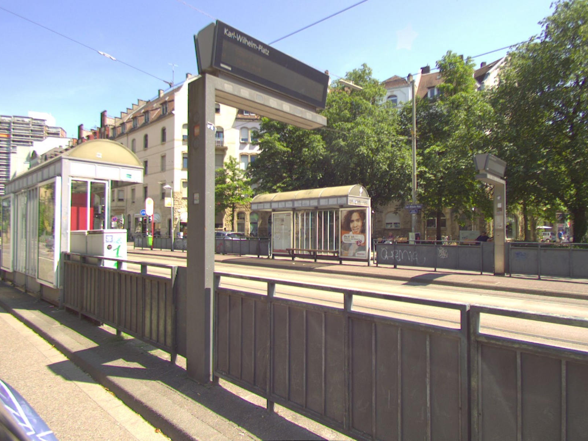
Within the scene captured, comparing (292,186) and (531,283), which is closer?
(531,283)

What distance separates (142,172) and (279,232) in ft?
31.3

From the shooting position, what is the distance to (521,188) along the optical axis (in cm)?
1897

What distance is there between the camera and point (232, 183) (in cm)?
4102

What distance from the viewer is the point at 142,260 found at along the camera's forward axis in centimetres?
421

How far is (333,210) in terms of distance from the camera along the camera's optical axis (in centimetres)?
1450

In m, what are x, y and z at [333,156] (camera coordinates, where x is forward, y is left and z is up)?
(24.89, -2.74, 4.24)

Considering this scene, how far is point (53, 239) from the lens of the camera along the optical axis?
6332mm

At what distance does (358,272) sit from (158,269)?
26.0 feet

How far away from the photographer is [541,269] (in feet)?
31.4

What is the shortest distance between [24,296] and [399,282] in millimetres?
8843

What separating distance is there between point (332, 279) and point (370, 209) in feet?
11.5

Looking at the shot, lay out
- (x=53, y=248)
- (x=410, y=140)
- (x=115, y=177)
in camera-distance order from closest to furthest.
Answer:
(x=53, y=248) < (x=115, y=177) < (x=410, y=140)

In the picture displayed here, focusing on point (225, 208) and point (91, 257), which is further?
point (225, 208)

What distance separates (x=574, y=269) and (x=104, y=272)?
10.5 m

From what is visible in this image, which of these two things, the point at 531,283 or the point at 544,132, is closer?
the point at 531,283

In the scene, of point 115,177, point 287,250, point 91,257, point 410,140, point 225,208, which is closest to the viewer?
point 91,257

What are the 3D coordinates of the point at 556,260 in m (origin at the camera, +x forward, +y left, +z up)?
(9.35, -6.87, -1.00)

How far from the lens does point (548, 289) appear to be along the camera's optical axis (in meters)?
7.90

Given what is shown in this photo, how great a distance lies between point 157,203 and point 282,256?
115 feet

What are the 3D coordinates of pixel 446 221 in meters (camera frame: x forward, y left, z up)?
(44.76, -18.84, -0.05)

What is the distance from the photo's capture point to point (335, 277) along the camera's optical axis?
37.9 feet

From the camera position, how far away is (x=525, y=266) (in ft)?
32.4
